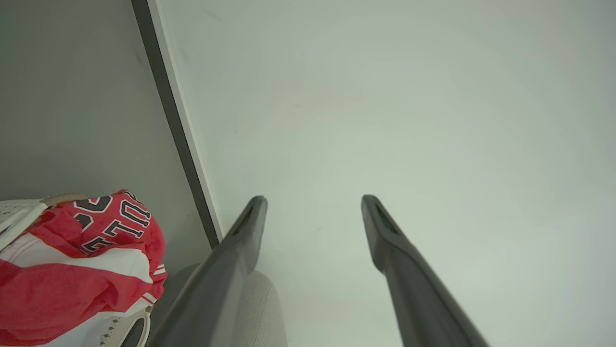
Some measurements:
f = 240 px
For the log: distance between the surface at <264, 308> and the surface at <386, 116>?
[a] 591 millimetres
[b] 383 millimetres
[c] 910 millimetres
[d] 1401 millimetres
[a] 591 millimetres
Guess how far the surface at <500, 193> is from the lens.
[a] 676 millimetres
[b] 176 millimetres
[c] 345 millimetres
[a] 676 millimetres
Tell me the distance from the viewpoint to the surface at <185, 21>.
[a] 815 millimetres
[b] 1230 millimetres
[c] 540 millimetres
[c] 540 millimetres
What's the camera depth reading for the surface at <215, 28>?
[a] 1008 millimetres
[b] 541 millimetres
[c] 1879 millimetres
[b] 541 millimetres
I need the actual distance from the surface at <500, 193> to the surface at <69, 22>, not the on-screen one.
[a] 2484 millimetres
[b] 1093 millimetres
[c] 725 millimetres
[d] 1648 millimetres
[b] 1093 millimetres
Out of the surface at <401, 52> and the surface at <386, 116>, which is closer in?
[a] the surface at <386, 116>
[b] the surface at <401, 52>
[b] the surface at <401, 52>
